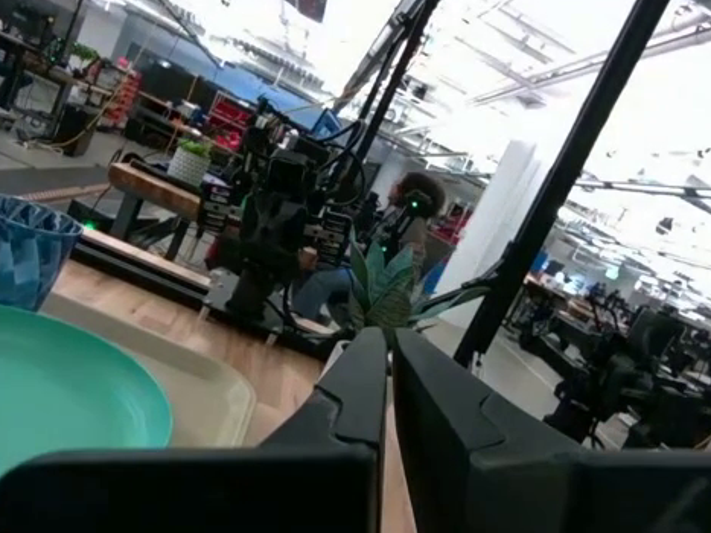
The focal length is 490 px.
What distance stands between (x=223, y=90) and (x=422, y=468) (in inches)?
223.59

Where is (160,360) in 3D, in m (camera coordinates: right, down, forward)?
(-0.218, 0.105, 0.550)

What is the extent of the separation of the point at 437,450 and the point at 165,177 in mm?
1960

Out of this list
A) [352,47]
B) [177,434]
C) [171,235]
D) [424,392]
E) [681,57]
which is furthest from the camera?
[352,47]

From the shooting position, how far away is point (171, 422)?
1.302ft

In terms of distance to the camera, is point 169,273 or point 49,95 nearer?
point 169,273

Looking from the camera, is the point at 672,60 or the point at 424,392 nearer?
the point at 424,392

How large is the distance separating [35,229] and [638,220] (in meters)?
5.48

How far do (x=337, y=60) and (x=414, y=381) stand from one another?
5531 millimetres

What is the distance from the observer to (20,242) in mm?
435

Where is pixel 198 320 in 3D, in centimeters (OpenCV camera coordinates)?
(-23.0, 7.9, 72.2)

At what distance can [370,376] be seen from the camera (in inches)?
3.14

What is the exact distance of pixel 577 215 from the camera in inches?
201.70

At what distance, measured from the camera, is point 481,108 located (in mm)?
5249

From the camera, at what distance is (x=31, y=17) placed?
487.8cm

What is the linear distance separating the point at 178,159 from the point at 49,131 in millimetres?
4206

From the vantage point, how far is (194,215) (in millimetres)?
1729

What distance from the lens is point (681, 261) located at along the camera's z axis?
4794 mm

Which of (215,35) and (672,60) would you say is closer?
(672,60)

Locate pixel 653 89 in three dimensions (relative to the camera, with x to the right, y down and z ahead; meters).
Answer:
(2.278, -1.355, 3.741)

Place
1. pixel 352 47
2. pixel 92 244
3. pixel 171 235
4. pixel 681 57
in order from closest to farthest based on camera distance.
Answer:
1. pixel 92 244
2. pixel 171 235
3. pixel 681 57
4. pixel 352 47

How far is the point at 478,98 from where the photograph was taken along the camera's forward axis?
513.6 cm

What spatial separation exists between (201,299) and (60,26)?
5.69m
